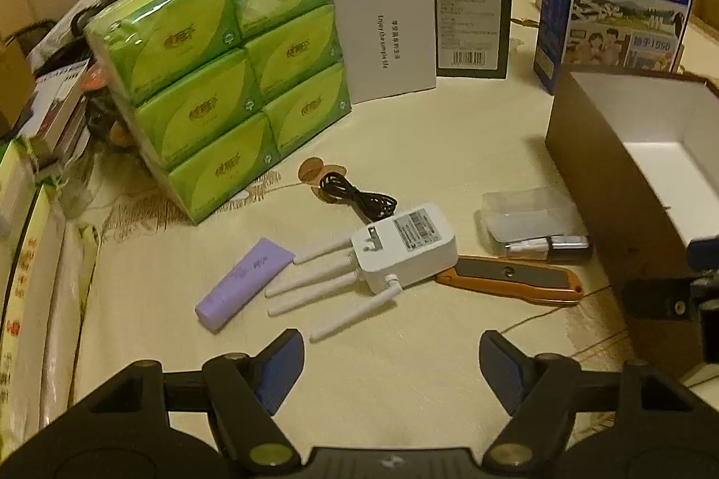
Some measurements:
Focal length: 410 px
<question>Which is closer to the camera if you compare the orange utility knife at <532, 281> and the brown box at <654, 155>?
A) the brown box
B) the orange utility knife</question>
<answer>B</answer>
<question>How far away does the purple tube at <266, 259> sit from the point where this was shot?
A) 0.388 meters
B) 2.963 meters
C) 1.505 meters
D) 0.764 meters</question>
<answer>A</answer>
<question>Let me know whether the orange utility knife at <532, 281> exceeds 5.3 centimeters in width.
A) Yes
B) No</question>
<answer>B</answer>
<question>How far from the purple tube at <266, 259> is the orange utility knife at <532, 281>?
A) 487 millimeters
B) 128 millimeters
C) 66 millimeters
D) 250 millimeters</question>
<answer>D</answer>
